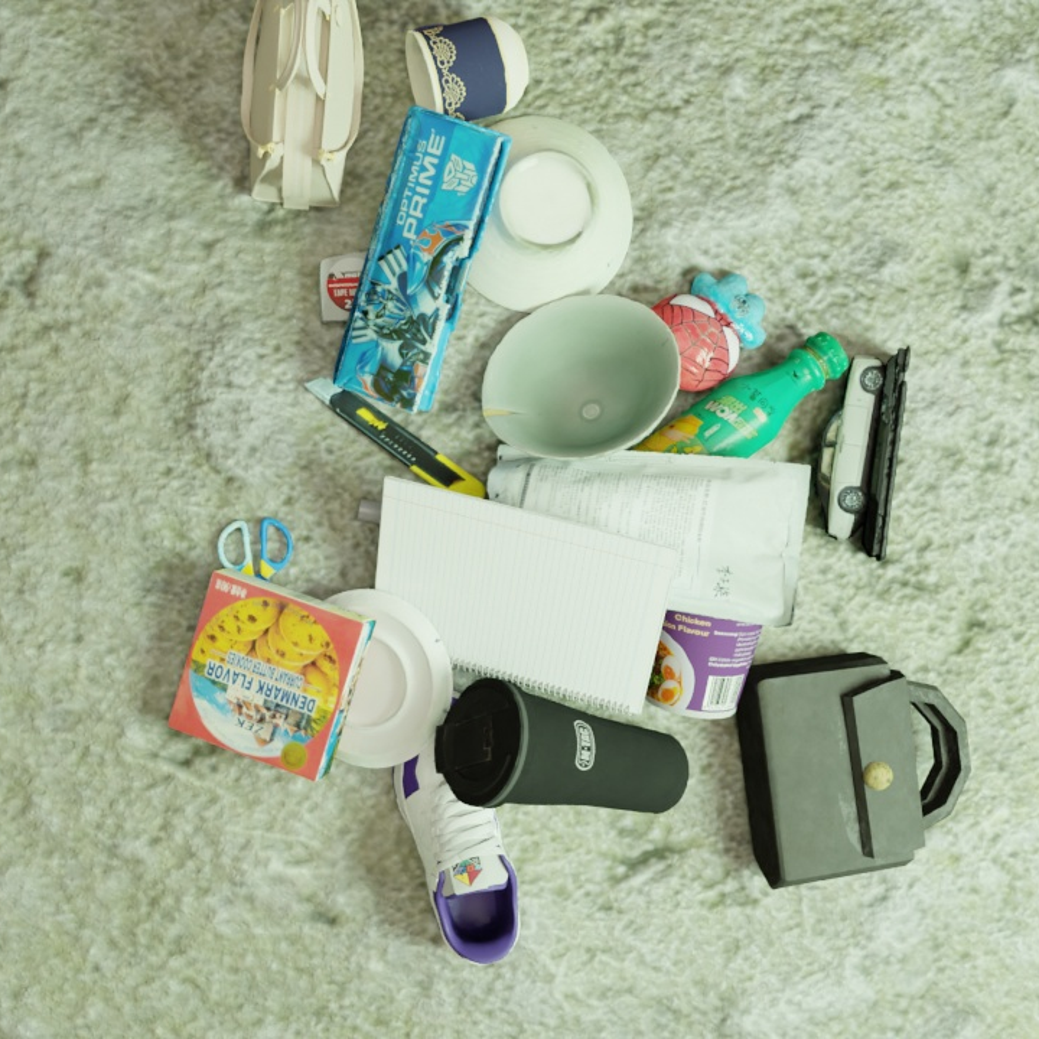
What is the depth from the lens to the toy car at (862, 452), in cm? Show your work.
Edge pixels: (903, 347), (874, 559)
True span across the view ≈ 19.5 cm
Apparent span = √((903 - 874)² + (559 - 347)²) = 214 px
Focal length ≈ 1320 px
Distance from the camera = focal length · true span / apparent span = 1320 · 19.5 / 214 = 120.3 cm
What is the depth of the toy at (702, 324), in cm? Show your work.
Edge pixels: (680, 366), (765, 304)
True span across the view ≈ 9.4 cm
Apparent span = √((765 - 680)² + (366 - 304)²) = 105 px
Distance from the camera = focal length · true span / apparent span = 1320 · 9.4 / 105 = 118.2 cm
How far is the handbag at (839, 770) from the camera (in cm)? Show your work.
Edge pixels: (852, 653), (852, 875)
True span across the view ≈ 20.0 cm
Apparent span = 875 - 653 = 222 px
Distance from the camera = focal length · true span / apparent span = 1320 · 20.0 / 222 = 118.9 cm
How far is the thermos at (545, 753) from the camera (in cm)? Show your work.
Edge pixels: (438, 726), (675, 805)
True span across the view ≈ 21.3 cm
Apparent span = √((675 - 438)² + (805 - 726)²) = 250 px
Distance from the camera = focal length · true span / apparent span = 1320 · 21.3 / 250 = 112.5 cm
